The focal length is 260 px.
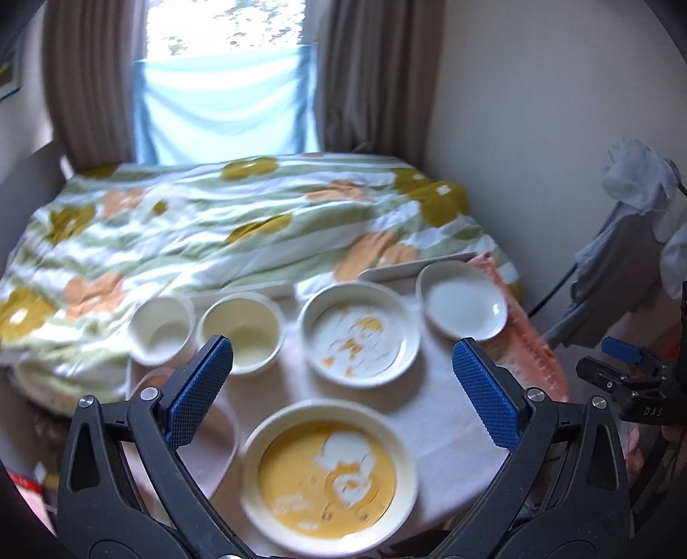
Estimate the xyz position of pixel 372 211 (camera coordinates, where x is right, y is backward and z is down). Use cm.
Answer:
(10.0, -87.8, -18.3)

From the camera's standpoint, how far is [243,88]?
108.2cm

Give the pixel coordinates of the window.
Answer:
(223, 47)

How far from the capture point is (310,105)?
128.5 cm

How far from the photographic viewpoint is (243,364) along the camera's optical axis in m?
0.328

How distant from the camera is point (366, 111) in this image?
1.187 metres

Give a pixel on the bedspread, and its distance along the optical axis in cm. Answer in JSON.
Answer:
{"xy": [215, 232], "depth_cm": 76.3}

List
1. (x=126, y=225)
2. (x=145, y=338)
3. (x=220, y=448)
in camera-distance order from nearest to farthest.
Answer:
(x=220, y=448)
(x=145, y=338)
(x=126, y=225)

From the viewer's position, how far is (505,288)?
0.435 meters

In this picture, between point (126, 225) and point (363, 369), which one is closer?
point (363, 369)

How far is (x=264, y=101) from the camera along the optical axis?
1.177 meters

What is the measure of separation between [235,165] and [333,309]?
953 millimetres

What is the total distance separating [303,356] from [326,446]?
0.130 m

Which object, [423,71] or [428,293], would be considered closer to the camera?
[428,293]

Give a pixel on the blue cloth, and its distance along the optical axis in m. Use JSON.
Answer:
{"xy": [223, 112], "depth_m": 1.126}

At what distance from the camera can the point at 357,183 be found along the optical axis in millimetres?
1052

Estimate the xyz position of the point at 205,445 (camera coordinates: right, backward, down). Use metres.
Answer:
(-0.169, -0.238, 0.220)

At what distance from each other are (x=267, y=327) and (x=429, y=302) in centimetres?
27.3

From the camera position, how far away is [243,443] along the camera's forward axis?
0.826ft

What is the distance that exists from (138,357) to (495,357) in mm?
542
